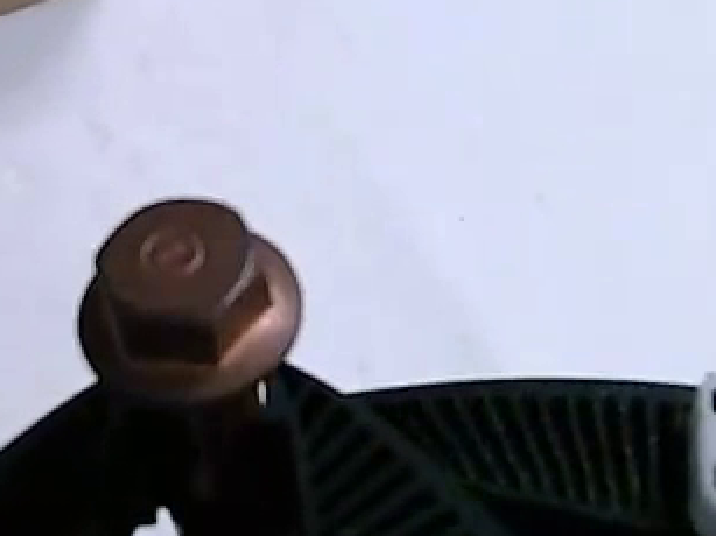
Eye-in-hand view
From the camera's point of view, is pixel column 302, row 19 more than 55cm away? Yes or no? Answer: no
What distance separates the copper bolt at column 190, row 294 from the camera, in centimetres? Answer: ~10.0cm
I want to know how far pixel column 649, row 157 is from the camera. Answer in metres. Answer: ~0.409m
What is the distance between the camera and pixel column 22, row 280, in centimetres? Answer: ~28.5cm
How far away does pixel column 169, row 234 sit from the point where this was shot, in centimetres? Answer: ~10.2cm
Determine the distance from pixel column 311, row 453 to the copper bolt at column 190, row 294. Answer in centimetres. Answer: ~2.1cm
